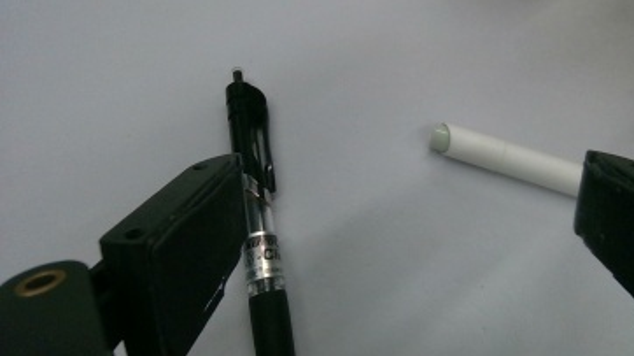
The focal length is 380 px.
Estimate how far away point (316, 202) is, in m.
0.145
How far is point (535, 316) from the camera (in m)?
0.128
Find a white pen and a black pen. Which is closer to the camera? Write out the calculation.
White pen: at (463, 144), depth ~ 15.2 cm
Black pen: at (272, 335), depth ~ 11.4 cm
Compare the depths: 11.4 < 15.2
Answer: black pen
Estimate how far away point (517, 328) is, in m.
0.126
